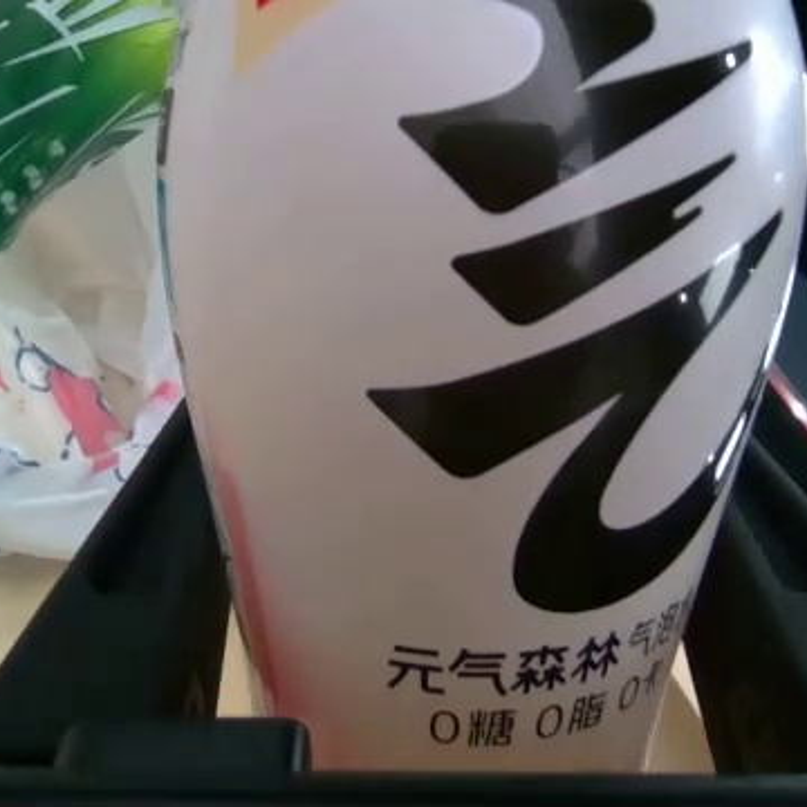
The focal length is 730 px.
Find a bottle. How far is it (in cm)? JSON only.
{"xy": [487, 180], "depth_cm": 5.4}
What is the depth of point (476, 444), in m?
0.062
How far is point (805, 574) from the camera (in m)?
0.084
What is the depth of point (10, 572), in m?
0.234
